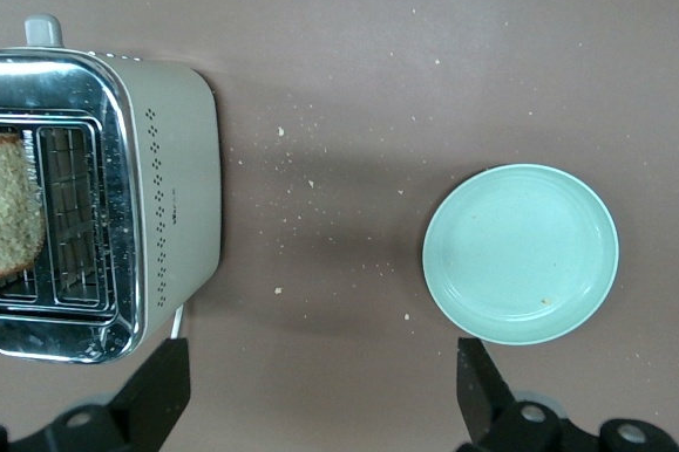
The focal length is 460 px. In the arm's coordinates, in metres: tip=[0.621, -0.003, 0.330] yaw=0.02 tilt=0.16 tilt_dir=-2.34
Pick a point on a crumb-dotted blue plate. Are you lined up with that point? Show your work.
Crumb-dotted blue plate: pixel (520, 252)
Spot straight below the gripper: (380, 170)
Offset right in the image ≈ 0.150 m
Offset up in the image ≈ -0.089 m
Image right, in the arm's axes = (cos(yaw), sin(yaw)) = (cos(0.02), sin(0.02)) = (1.000, 0.020)
Image up, in the arm's axes = (-sin(yaw), cos(yaw)) = (-0.020, 1.000)
Move = offset right × image right + offset up × image up = 0.150 × (1.000, 0.020) + (-0.089) × (-0.020, 1.000) = (0.152, -0.086) m
New position = tip + move = (0.621, -0.003) + (0.152, -0.086) = (0.773, -0.089) m
Length of the move = √(0.152² + (-0.086)²) = 0.175 m
Lined up (within 0.02 m)? 0.175 ≥ 0.02, so no
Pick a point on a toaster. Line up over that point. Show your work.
Toaster: pixel (119, 130)
Spot straight below the gripper: (380, 170)
Offset right in the image ≈ -0.176 m
Offset up in the image ≈ 0.065 m
Image right, in the arm's axes = (cos(yaw), sin(yaw)) = (cos(0.02), sin(0.02)) = (1.000, 0.020)
Image up, in the arm's axes = (-sin(yaw), cos(yaw)) = (-0.020, 1.000)
Move = offset right × image right + offset up × image up = -0.176 × (1.000, 0.020) + 0.065 × (-0.020, 1.000) = (-0.177, 0.061) m
New position = tip + move = (0.621, -0.003) + (-0.177, 0.061) = (0.444, 0.058) m
Length of the move = √((-0.177)² + 0.061²) = 0.187 m
Lined up already (within 0.02 m)? 0.187 ≥ 0.02, so no
